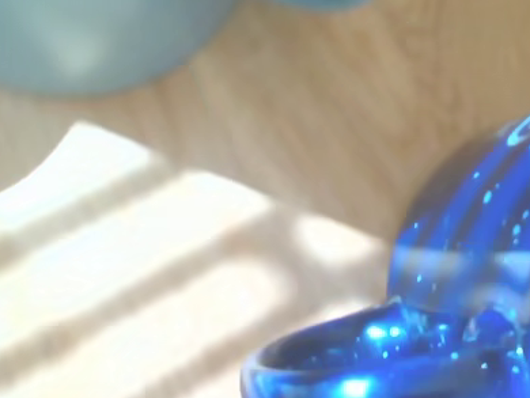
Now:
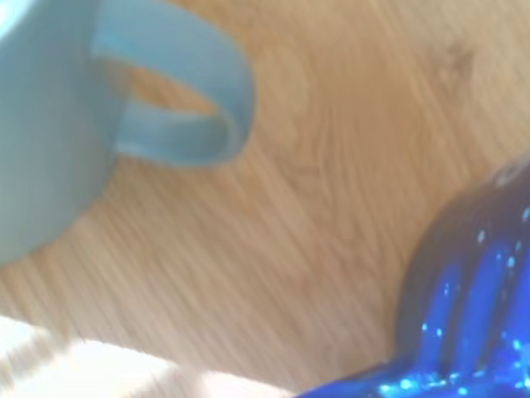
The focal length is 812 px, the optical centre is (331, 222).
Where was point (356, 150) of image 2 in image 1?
[463, 16]
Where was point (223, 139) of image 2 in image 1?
out of view
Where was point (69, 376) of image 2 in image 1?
[180, 203]
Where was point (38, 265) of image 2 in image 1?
[156, 94]
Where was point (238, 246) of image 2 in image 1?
[343, 98]
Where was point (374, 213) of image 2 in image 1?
[474, 81]
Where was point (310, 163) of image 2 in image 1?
[418, 24]
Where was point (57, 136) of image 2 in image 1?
out of view
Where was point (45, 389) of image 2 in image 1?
[158, 212]
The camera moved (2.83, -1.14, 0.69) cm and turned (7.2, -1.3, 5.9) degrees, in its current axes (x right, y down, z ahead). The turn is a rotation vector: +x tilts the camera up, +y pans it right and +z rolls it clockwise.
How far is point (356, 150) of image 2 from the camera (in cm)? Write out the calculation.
Match in image 1: (463, 16)
Lens distortion: small
Corrected for the turn = (463, 16) rotated by (-7.2, 1.3, -5.9) degrees = (462, 108)
Disparity in x = 462 - 356 = 106 px
Pixels from centre = 462 - 331 = 131 px
Depth = (focal length · move right - pixels from centre · move ahead) / disparity = (812 · 2.83 - 131 · 0.69) / 106 = (2297.96 - 90.39) / 106 = 2207.57 / 106 = 20.8 cm
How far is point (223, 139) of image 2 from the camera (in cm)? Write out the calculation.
Match in image 1: out of view, so can't triangulate
Depth ≈ 16.7 cm
